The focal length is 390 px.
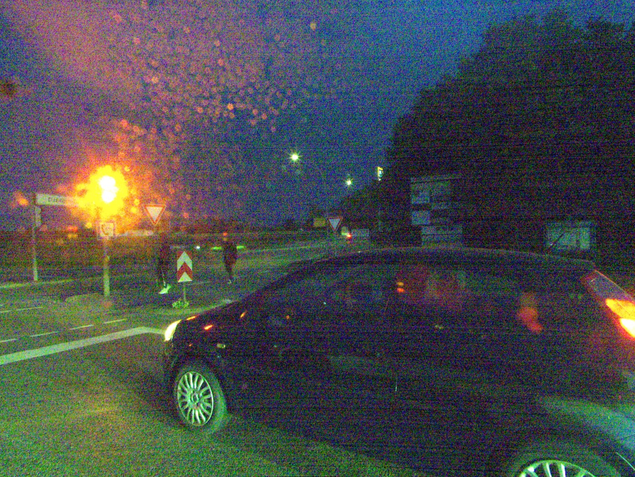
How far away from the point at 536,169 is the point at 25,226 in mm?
23627

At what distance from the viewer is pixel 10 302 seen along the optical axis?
10794 mm

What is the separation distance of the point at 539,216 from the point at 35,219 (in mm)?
22650

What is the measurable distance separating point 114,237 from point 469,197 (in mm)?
17035

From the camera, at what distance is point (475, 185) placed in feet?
70.2

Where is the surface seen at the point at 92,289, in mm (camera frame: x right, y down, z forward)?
(-8334, 1795, 14070)

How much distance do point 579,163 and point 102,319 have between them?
23090 millimetres

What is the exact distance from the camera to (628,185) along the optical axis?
1888 cm

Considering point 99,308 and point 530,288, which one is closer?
point 530,288

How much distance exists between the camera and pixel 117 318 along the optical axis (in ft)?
27.1

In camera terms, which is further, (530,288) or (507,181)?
(507,181)

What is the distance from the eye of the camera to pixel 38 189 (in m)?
16.7

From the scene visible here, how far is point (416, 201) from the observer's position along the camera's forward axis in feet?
84.6

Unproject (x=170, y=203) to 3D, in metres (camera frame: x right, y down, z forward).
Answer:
(-5.28, -1.20, 13.80)

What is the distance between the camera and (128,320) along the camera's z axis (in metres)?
8.11

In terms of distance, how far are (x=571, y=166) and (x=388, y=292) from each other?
23218mm

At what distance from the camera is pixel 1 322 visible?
7.80 meters

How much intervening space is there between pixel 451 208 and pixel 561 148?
254 inches

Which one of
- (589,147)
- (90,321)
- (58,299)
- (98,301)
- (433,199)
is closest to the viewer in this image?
(90,321)

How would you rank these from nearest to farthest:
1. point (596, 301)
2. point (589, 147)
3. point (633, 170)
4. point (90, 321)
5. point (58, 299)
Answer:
point (596, 301) < point (90, 321) < point (58, 299) < point (633, 170) < point (589, 147)

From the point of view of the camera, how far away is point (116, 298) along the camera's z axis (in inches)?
448

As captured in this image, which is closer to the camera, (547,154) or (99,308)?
(99,308)

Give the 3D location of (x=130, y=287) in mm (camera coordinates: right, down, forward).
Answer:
(-7094, 1778, 14466)
